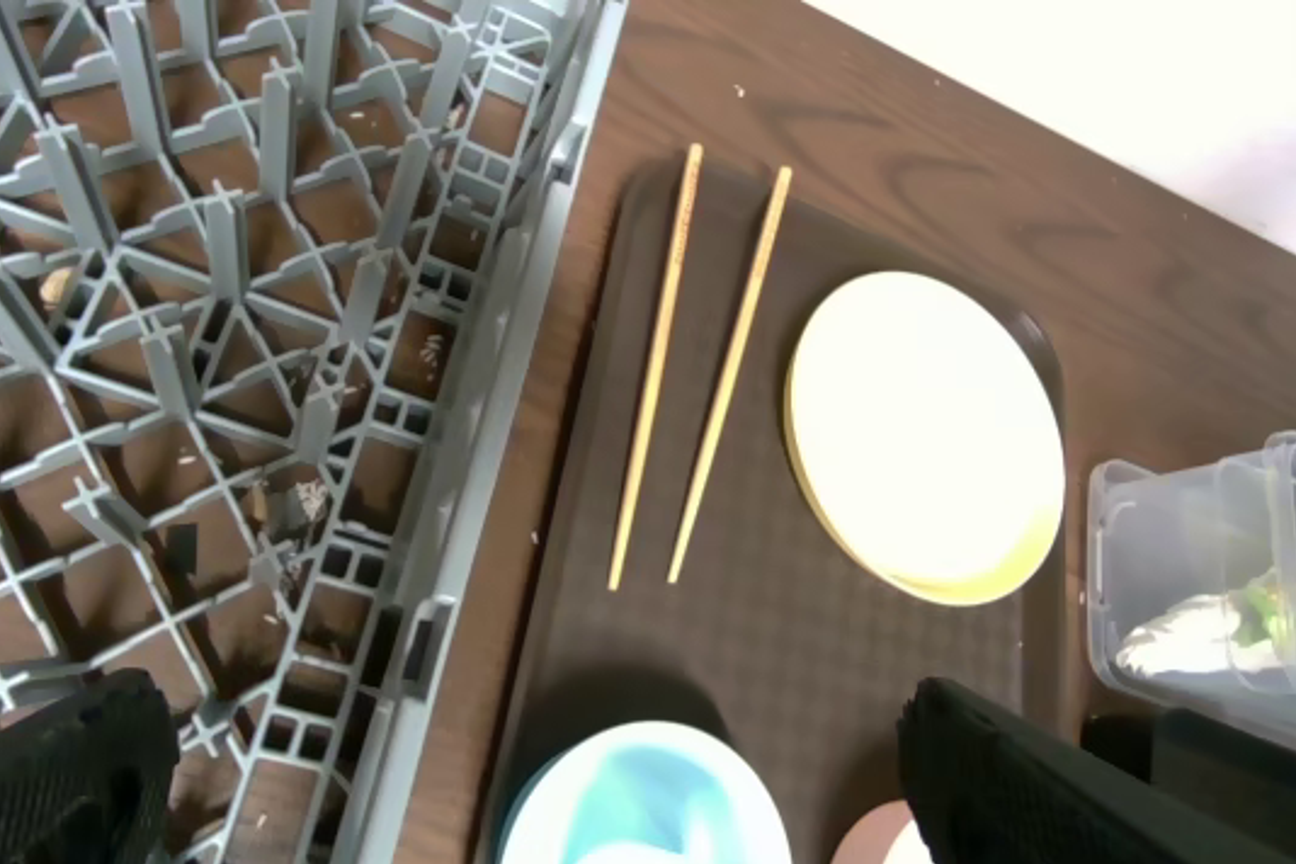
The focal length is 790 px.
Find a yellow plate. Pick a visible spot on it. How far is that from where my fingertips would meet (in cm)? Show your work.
Where the fingertips would meet: at (527, 716), depth ≈ 9.5 cm
Yellow plate: at (925, 445), depth ≈ 44.1 cm
Forward = object depth - fingertip depth = 44.1 - 9.5 = 34.6 cm
Right of the fingertips ≈ 22.0 cm
Down from the fingertips ≈ -2.9 cm
Distance = √(forward² + right² + down²) = √(34.6² + 22.0² + (-2.9)²) = 41.1 cm
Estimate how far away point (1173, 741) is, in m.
0.397
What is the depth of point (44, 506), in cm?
29.6
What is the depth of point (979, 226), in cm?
51.2
